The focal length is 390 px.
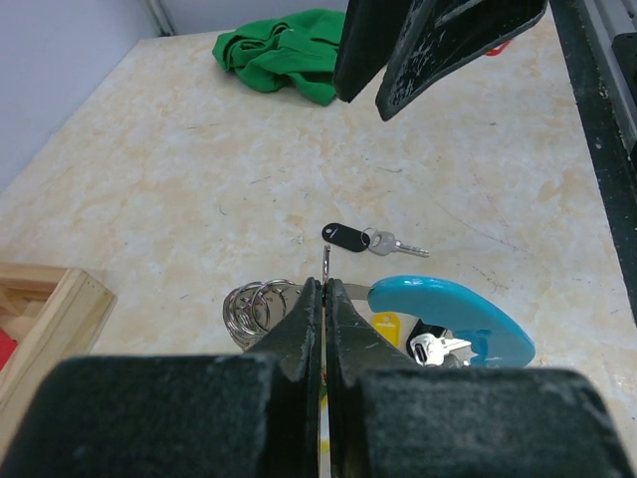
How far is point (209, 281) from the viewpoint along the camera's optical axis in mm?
364

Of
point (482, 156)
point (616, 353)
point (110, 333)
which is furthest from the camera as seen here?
point (482, 156)

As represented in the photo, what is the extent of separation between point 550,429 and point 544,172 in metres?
0.39

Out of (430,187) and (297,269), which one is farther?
(430,187)

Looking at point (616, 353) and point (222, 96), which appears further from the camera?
point (222, 96)

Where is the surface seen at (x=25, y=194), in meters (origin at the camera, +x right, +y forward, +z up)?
(-0.391, 0.504, 0.059)

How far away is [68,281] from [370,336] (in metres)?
0.33

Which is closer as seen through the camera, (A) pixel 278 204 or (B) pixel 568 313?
(B) pixel 568 313

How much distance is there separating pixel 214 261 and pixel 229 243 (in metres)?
0.02

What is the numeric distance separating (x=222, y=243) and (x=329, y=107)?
8.96 inches

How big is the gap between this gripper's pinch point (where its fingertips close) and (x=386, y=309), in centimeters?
2.7

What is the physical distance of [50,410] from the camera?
3.1cm

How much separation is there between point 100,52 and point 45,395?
798mm

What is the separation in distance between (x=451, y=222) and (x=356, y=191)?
0.10m

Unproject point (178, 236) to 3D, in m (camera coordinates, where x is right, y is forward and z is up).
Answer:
(-0.152, 0.406, 0.003)

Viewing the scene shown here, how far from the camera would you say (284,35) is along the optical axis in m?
0.49

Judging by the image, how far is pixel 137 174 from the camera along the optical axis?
0.48 metres

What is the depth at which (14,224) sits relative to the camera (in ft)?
1.54

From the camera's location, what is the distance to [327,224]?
1.228 ft

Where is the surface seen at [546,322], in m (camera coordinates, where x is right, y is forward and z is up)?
(0.164, 0.283, -0.061)

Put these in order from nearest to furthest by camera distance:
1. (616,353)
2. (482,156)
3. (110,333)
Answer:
(616,353) → (110,333) → (482,156)

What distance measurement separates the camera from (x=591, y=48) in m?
0.48

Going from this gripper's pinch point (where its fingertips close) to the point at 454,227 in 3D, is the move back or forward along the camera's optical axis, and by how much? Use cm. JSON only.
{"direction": "forward", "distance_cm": 19.9}

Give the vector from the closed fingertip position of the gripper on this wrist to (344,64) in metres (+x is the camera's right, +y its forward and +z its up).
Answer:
(0.007, 0.004, 0.088)

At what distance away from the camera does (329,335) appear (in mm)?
93

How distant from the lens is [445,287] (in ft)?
0.48

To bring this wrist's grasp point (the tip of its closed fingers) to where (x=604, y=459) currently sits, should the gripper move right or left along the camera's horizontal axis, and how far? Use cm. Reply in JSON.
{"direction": "right", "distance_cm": 2.0}
